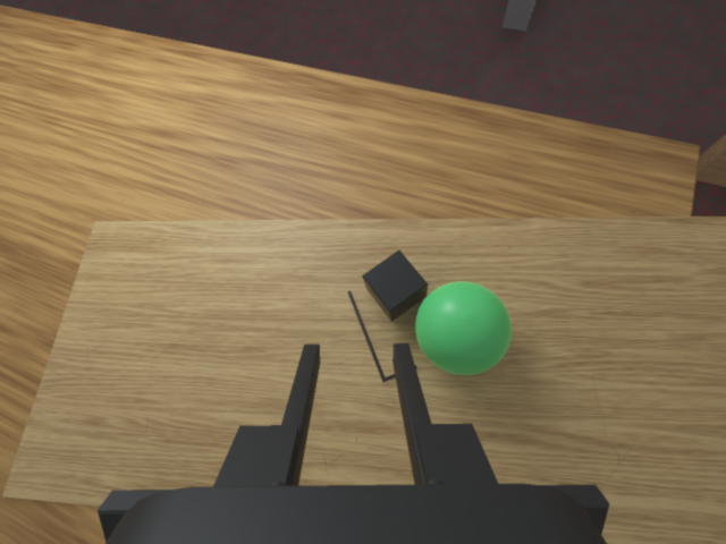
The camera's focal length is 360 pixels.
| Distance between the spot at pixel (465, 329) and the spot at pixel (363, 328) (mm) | 97 mm |
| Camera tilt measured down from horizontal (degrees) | 69 degrees |
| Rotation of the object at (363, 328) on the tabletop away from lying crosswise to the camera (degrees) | 69 degrees |
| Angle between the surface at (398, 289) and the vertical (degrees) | 90 degrees |
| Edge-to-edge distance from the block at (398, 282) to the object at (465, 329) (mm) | 7 mm |
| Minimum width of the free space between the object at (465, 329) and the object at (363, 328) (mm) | 18 mm |
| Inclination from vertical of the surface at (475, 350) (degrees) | 51 degrees |
